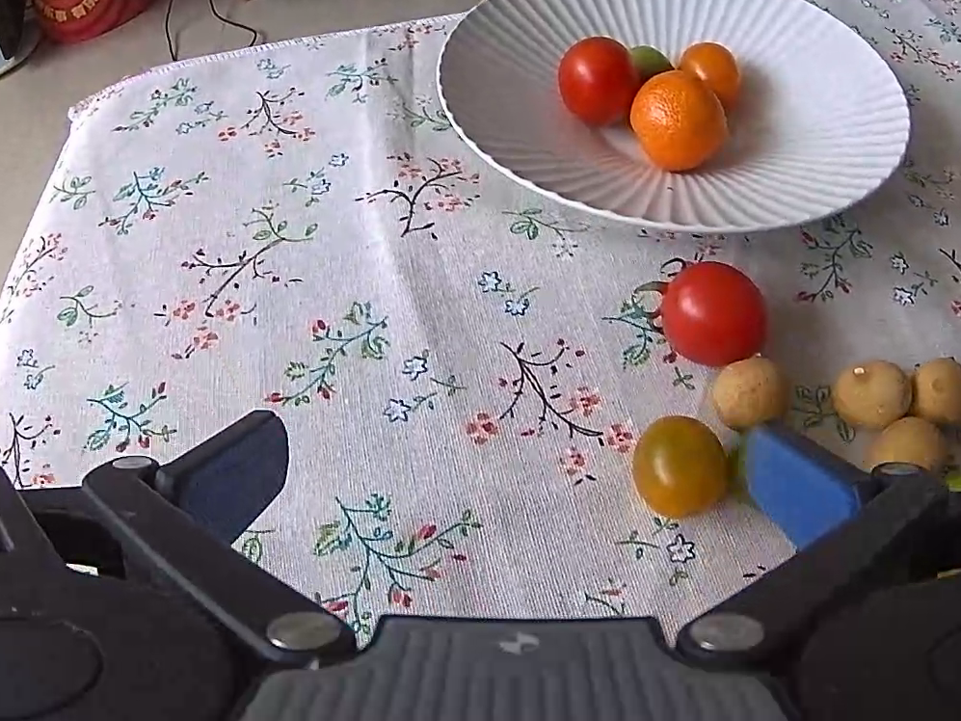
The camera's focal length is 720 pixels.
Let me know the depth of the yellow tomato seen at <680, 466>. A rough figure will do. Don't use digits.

Nineteen centimetres.

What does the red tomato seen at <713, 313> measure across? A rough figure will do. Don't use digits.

Three centimetres.

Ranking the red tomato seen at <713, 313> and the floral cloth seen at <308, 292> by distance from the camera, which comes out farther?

The floral cloth.

